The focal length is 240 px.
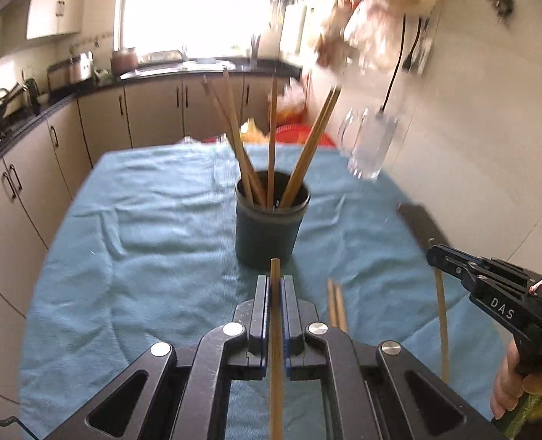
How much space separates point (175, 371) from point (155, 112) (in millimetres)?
1503

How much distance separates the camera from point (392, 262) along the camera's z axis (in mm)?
331

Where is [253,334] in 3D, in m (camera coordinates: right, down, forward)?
(-0.007, 0.043, 0.081)

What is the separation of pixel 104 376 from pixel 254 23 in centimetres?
202.9

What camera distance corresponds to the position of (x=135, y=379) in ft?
0.174

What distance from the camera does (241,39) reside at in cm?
146.6

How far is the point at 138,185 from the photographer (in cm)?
38.6

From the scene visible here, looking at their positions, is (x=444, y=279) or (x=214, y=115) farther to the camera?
(x=214, y=115)

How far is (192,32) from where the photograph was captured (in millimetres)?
1256

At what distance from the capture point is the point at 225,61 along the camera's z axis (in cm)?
143.1

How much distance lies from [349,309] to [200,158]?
40.9 centimetres

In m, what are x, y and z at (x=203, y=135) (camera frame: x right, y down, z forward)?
(-0.434, -0.544, 1.403)

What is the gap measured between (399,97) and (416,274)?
55.5 cm

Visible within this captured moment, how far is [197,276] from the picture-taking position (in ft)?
0.892

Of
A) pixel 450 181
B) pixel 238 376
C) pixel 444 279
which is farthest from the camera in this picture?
pixel 450 181

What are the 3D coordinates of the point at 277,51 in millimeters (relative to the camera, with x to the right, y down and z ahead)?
(44, -1315, 1490)

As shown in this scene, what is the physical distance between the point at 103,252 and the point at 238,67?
1411mm

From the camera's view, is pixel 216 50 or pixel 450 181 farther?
pixel 216 50

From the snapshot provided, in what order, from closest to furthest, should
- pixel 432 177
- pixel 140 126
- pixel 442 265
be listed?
1. pixel 442 265
2. pixel 432 177
3. pixel 140 126

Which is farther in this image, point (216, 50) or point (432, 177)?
point (216, 50)

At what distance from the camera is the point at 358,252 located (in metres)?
0.337

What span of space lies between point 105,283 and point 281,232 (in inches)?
9.15

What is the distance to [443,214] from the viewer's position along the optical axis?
488mm
